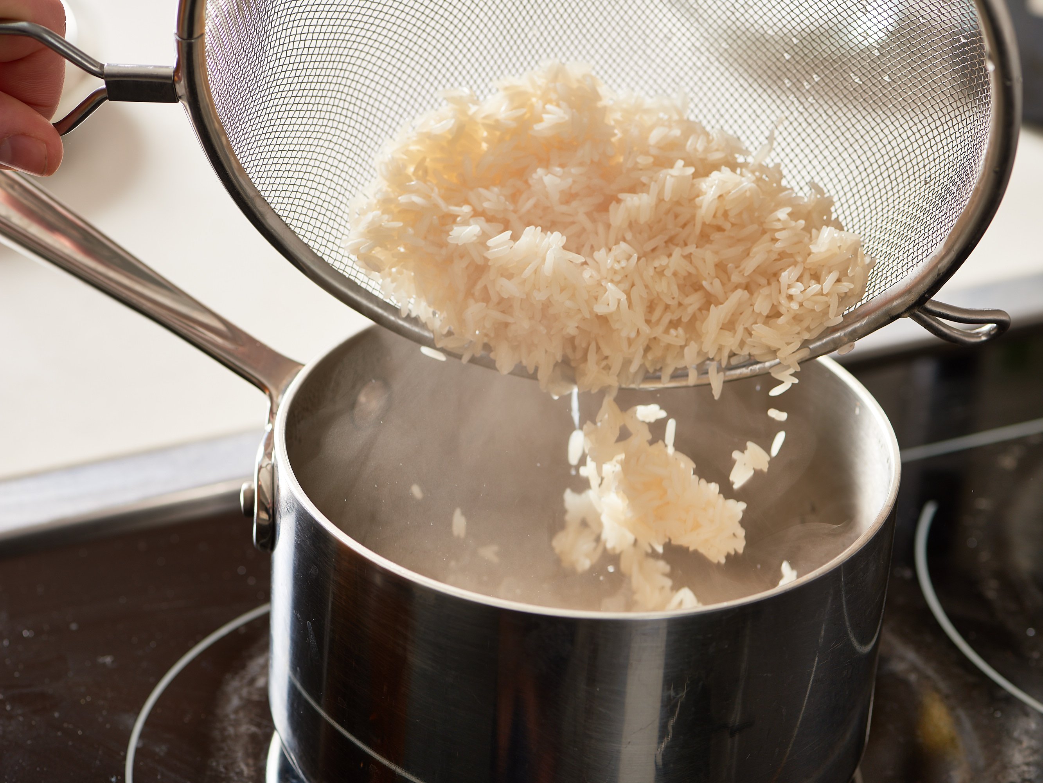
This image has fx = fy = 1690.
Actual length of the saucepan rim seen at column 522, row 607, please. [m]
Approximately 0.163m.

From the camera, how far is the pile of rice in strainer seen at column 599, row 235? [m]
Approximately 0.519m.

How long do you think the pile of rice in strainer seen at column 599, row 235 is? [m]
Approximately 0.156m.

